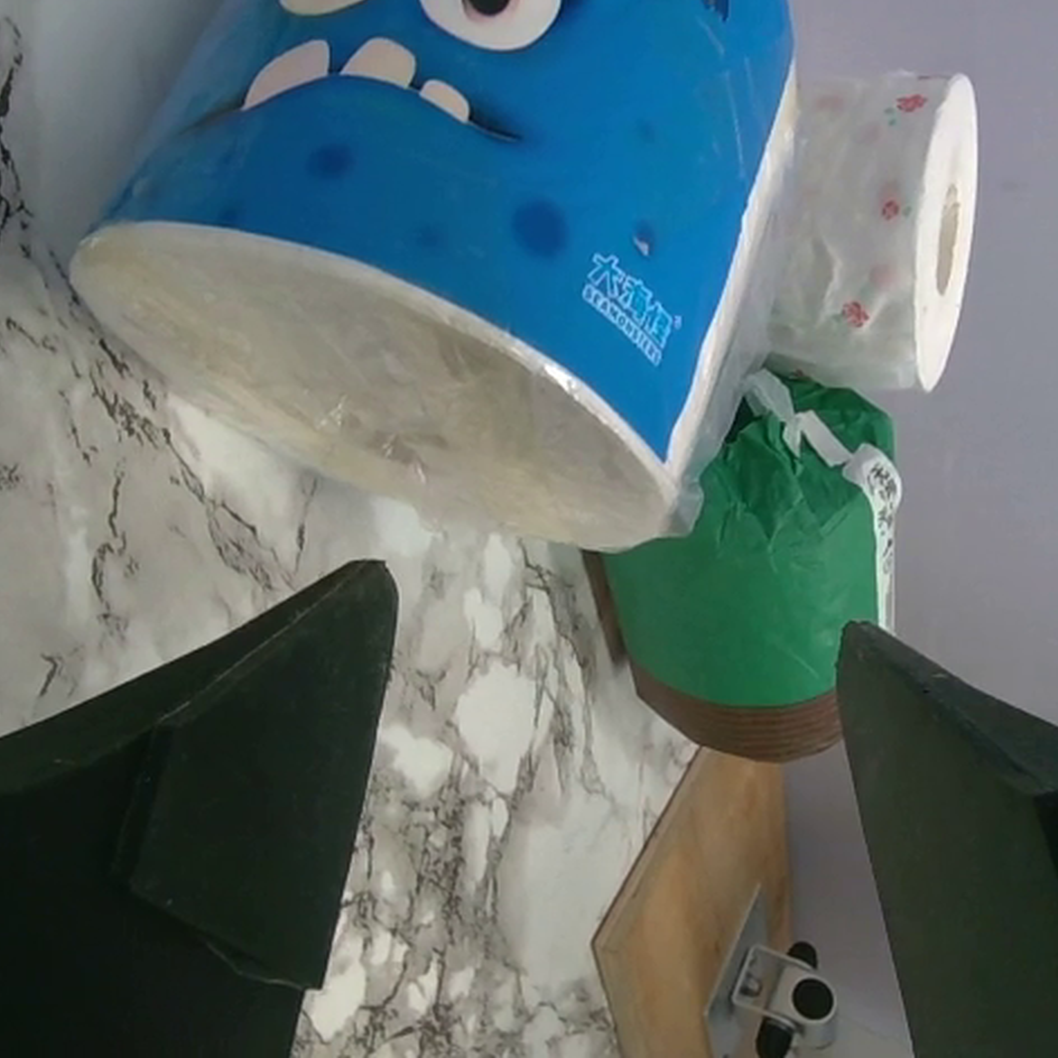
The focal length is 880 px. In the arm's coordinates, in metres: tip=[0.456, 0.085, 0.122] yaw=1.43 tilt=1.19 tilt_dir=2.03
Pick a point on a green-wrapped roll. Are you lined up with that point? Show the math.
Green-wrapped roll: pixel (734, 610)
Spot straight below the gripper: (186, 549)
Error right in the image ≈ 0.140 m
Error up in the image ≈ -0.057 m
Image right, in the arm's axes = (cos(yaw), sin(yaw)) = (cos(1.43), sin(1.43)) = (0.140, 0.990)
Image up, in the arm's axes = (-sin(yaw), cos(yaw)) = (-0.990, 0.140)
Move = error right × image right + error up × image up = 0.140 × (0.140, 0.990) + (-0.057) × (-0.990, 0.140) = (0.076, 0.131) m
Goal = tip + move = (0.456, 0.085) + (0.076, 0.131) = (0.532, 0.216) m
Length of the move = √(0.076² + 0.131²) = 0.151 m
Lined up (within 0.02 m)? 0.151 ≥ 0.02, so no
